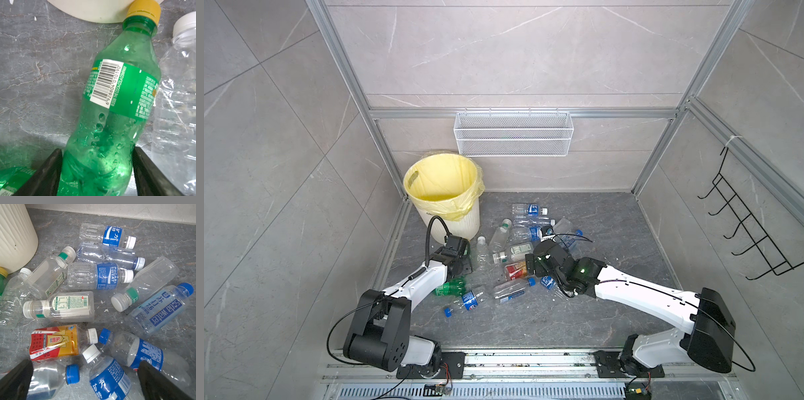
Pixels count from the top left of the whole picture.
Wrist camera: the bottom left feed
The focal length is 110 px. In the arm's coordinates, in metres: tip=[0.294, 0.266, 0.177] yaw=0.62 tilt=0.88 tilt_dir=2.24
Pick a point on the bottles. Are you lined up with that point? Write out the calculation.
Bottles: pixel (71, 305)
Where the gripper would land if lowered vertically: (88, 358)
Error right in the picture ≈ -0.034 m
Error up in the picture ≈ 0.095 m
Picture right, in the arm's axes = (cos(yaw), sin(yaw)) = (cos(0.62), sin(0.62)) = (0.814, 0.581)
Picture up, in the arm's axes = (-sin(yaw), cos(yaw)) = (-0.581, 0.814)
Move = error right × picture right + error up × picture up = -0.034 × (0.814, 0.581) + 0.095 × (-0.581, 0.814) = (-0.083, 0.058) m
New position = tip + move = (0.294, 0.266) + (-0.083, 0.058) = (0.211, 0.324) m
Length of the move = √((-0.083)² + 0.058²) = 0.101 m
Lined up (within 0.02 m)? 0.101 ≥ 0.02, so no
